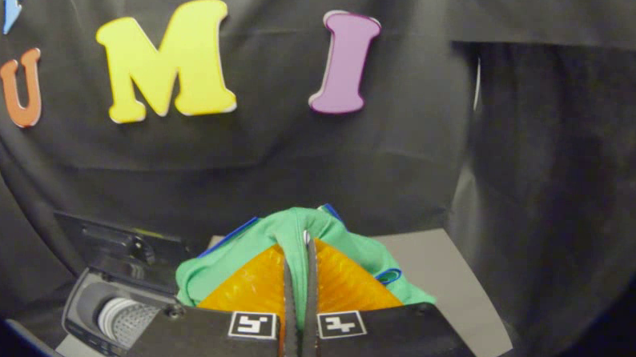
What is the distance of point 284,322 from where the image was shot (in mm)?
76

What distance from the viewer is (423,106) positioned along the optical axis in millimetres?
635

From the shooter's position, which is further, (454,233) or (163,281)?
(454,233)

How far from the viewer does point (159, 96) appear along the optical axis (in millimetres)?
521

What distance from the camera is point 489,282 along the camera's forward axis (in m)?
0.60

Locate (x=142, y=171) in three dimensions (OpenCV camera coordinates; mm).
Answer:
(-512, -2, 635)

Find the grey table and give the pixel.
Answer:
(448, 281)

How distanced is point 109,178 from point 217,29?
0.63 metres

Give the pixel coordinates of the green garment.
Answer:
[296, 233]

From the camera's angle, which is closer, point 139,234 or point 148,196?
point 139,234

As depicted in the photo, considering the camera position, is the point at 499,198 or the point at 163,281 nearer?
the point at 163,281

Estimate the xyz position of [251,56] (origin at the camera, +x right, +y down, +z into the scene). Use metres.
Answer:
(-0.156, -0.323, 0.524)

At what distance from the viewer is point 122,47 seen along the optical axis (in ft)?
1.37

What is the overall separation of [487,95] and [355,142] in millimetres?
411

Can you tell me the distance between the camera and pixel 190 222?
2.411 feet

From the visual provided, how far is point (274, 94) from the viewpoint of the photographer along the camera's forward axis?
584 mm

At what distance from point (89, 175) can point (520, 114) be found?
4.193ft

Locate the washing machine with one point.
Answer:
(120, 317)

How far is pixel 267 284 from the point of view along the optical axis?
0.328ft

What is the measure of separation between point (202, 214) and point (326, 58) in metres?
0.62
